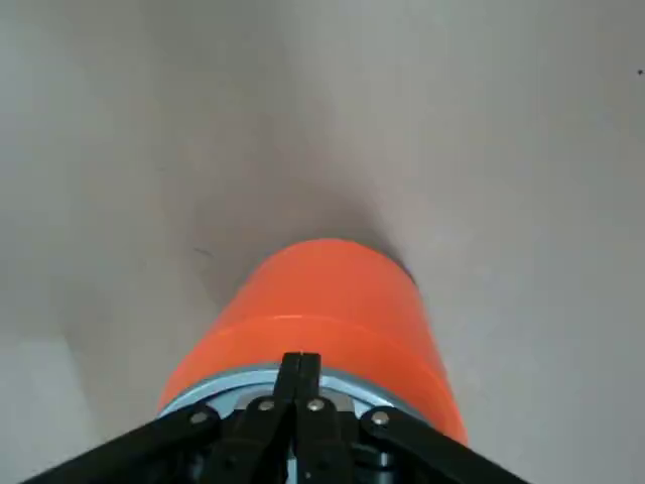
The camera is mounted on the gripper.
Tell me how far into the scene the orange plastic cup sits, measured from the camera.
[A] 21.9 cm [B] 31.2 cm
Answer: A
